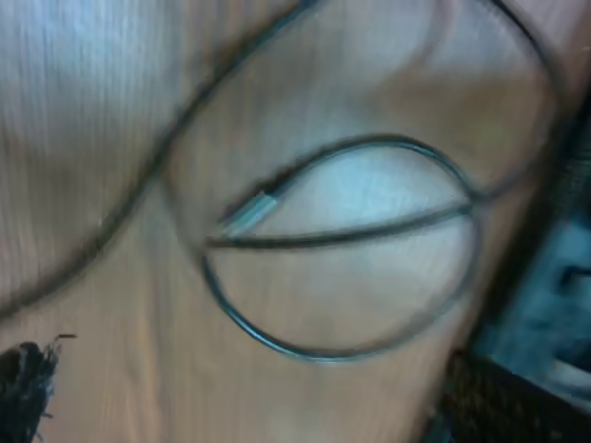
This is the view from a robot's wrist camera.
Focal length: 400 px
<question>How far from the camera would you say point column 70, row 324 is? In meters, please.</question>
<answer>0.193 meters.</answer>
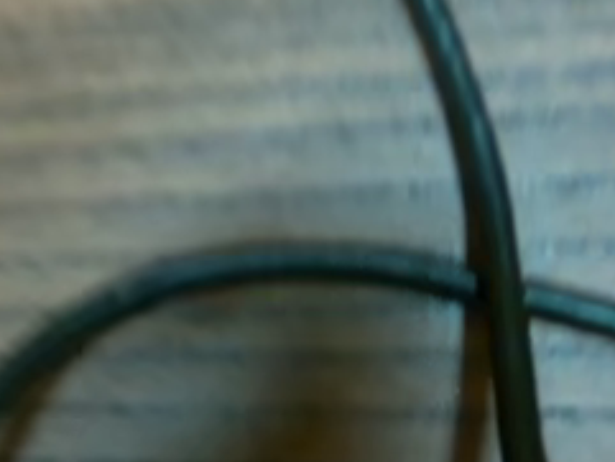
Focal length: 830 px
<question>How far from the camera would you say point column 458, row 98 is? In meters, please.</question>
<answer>0.115 meters.</answer>
